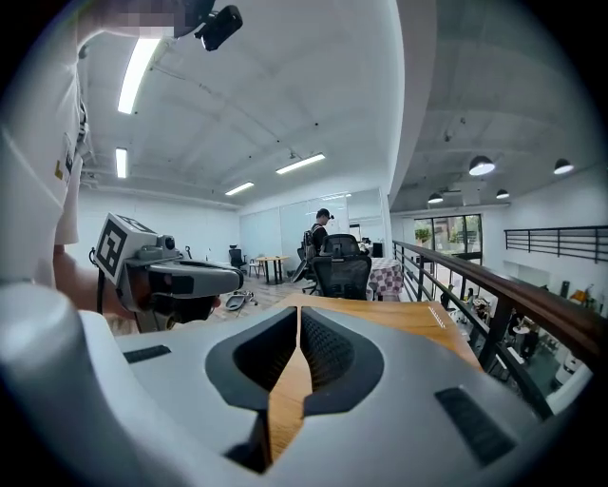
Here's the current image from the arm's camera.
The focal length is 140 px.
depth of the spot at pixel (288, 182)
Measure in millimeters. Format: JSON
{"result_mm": 4477}
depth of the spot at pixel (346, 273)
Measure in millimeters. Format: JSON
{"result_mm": 1202}
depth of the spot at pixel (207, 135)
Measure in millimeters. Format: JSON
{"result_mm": 2522}
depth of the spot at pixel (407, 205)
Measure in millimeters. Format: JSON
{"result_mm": 4953}
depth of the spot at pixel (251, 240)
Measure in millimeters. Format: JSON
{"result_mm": 5377}
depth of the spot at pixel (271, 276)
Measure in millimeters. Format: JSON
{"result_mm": 4672}
